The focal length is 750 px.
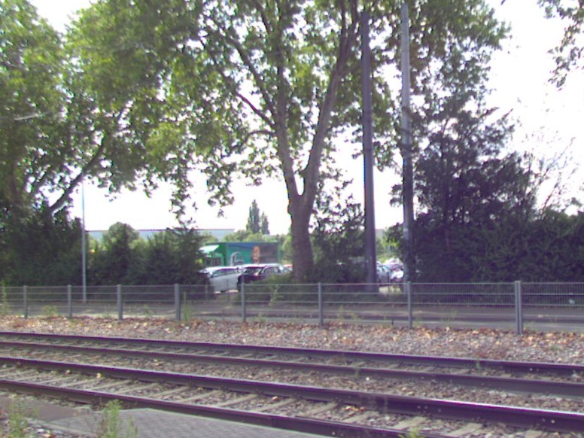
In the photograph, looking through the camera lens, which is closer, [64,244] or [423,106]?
[423,106]

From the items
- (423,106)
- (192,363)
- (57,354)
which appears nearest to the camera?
(192,363)

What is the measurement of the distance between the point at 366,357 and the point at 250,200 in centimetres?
2531

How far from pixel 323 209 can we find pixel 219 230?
6.38 meters

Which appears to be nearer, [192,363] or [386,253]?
[192,363]

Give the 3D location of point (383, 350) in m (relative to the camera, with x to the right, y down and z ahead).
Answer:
(1.84, 2.54, 14.75)

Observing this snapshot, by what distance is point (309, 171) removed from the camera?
34.2 m

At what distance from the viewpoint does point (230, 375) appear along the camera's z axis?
41.3 feet

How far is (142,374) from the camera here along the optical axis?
13.6 m

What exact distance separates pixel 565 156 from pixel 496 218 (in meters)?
3.86

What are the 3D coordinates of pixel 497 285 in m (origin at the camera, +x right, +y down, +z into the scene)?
(6.89, 2.15, 24.40)

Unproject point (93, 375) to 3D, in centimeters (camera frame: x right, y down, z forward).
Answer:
(-345, 270, 1372)

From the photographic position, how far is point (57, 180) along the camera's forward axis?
43.3 metres

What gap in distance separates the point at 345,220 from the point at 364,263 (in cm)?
189

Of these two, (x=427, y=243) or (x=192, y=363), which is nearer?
(x=192, y=363)

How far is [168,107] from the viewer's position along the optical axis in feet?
125

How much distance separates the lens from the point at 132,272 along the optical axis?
38.5 metres

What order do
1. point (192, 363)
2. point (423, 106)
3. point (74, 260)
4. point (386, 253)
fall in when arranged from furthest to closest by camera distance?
point (74, 260), point (423, 106), point (386, 253), point (192, 363)

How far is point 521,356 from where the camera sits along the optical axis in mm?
12640

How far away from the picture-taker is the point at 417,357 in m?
13.6

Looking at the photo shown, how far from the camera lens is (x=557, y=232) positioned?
76.8 ft

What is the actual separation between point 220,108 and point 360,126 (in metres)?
6.98

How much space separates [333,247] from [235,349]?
43.3 ft
